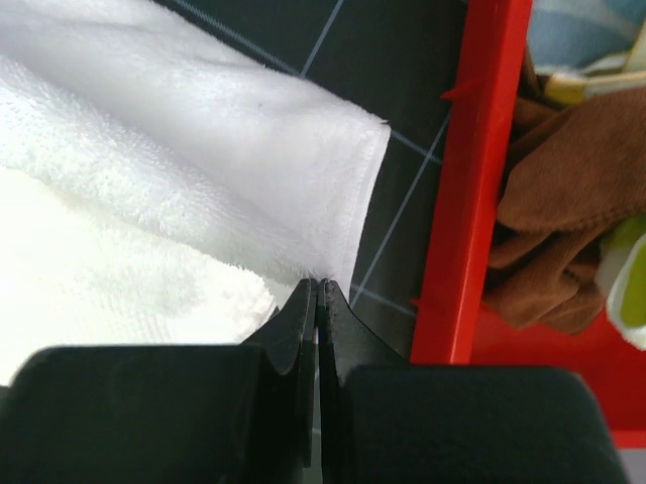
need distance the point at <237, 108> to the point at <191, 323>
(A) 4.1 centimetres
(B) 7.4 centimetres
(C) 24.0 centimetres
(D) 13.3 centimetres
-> (D) 13.3 centimetres
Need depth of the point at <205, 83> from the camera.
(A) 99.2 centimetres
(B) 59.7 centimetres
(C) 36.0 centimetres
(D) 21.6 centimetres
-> (D) 21.6 centimetres
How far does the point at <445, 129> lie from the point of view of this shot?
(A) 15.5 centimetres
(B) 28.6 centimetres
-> (B) 28.6 centimetres
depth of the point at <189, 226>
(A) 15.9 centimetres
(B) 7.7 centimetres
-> (A) 15.9 centimetres
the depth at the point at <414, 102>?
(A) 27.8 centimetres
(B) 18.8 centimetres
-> (A) 27.8 centimetres
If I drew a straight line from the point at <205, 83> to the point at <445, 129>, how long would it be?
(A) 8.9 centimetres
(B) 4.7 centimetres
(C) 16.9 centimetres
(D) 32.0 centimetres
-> (C) 16.9 centimetres
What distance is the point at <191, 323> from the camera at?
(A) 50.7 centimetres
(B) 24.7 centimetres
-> (B) 24.7 centimetres
